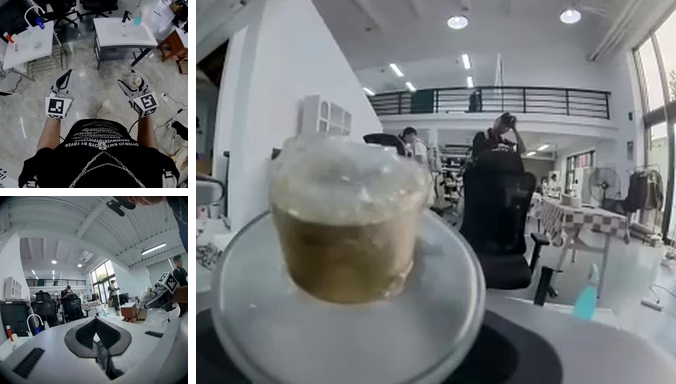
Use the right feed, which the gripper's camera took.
Query: How far is the spot at (546, 128) from where the picture was taken? Answer in feet. Reply in plain English.
Result: Looks like 19.7 ft.
Query: The spot at (222, 84) — depth? Answer in feet. Reply in plain English.
Result: I'd say 4.5 ft.
Query: Compare the depth of the spot at (491, 9) and the spot at (199, 107). Which is farther? Reply in plain English.
Result: The spot at (491, 9), I'd say.
Query: How far away does the spot at (264, 168) sit from the point where this was shot? Answer in feet. Reply in plain English.
Result: 4.1 ft or so.
Query: How much extra distance from the camera does the spot at (350, 120) have compared with the spot at (313, 74)? Answer in feet. Reply in plain English.
Result: Around 2.2 ft deeper.
